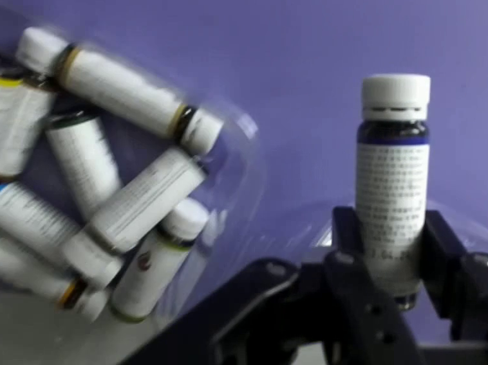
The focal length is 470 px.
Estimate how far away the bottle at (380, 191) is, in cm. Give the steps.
Physical size ≈ 2.3 cm
Opposite edges: (355, 190), (426, 193)
Size in the image = √((426 - 355)² + (193 - 190)²) = 71 px
Distance = focal length · physical size / size in the image = 470 · 2.3 / 71 = 15.2 cm
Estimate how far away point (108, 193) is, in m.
0.236
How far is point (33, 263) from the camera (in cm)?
25.1
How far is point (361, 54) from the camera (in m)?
0.236
